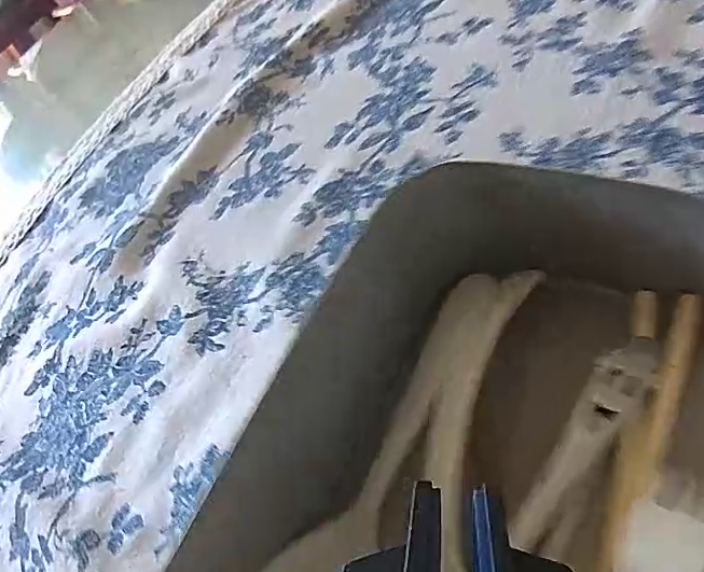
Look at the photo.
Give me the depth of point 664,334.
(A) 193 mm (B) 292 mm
A

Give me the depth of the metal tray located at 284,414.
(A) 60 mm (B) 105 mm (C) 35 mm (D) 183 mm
D

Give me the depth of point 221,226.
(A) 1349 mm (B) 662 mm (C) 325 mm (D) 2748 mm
C

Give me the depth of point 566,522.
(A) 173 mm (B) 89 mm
A

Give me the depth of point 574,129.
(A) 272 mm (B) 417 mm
A

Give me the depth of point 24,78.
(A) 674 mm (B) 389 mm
A

